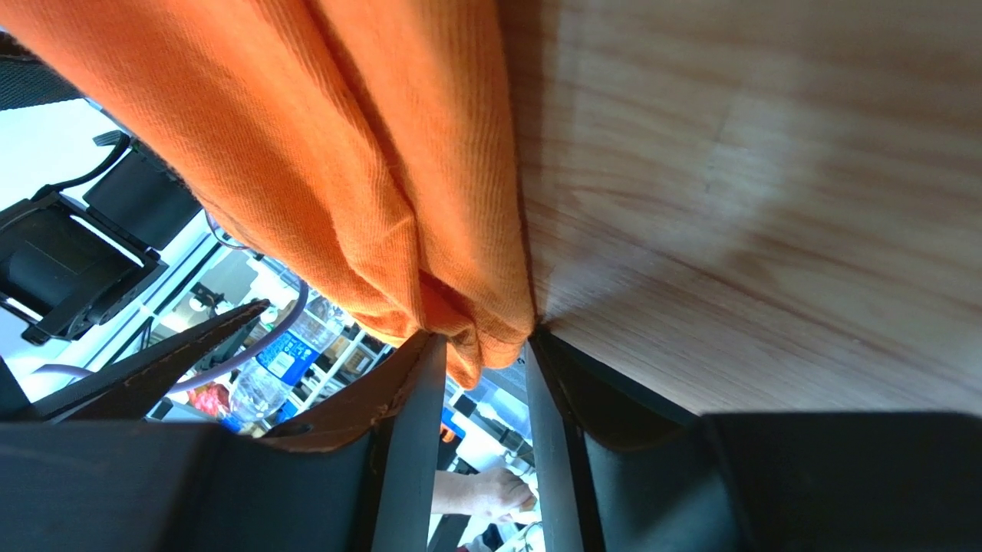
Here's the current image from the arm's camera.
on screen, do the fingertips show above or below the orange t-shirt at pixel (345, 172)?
below

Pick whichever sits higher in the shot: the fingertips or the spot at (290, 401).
the fingertips

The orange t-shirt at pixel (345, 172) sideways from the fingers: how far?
2.3 centimetres to the left

